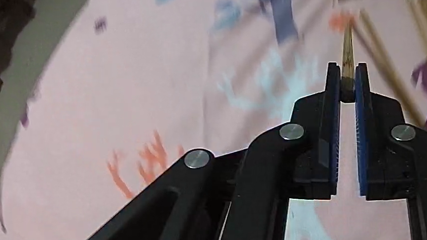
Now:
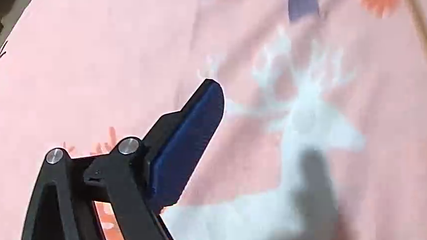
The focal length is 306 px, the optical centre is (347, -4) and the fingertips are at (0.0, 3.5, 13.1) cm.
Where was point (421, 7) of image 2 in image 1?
[371, 23]
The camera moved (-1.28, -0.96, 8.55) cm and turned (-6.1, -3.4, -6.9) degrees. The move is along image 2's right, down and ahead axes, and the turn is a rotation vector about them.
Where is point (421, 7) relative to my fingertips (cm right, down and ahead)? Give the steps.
Same point in image 1: (371, 23)
Lens distortion: small
With the camera's turn undone = (371, 23) rotated by (6.1, 3.4, 6.9) degrees = (388, -6)
Parallax in x = 388 − 421 = -33 px
Pixels from centre = 388 − 347 = 41 px
Depth = (focal length × move right − pixels from centre × move ahead) ÷ parallax = (306 × (-1.28) − 41 × 8.55) ÷ (-33) = (-391.68 − 350.55) ÷ (-33) = -742.23 ÷ (-33) = 22.5 cm
Right of the camera = (x − centre x) × depth ÷ focal length = (421 − 347) × 22.5 ÷ 306 = 5.4 cm
Down from the camera = (y − centre y) × depth ÷ focal length = (7 − (-4)) × 22.5 ÷ 306 = 0.8 cm
Offset = (right, down, depth) − fingertips = (5.4, 0.8, 22.5) − (0.0, 3.5, 13.1) = (5.4, -2.7, 9.4) cm
Would closing now pinch that exact spot? no
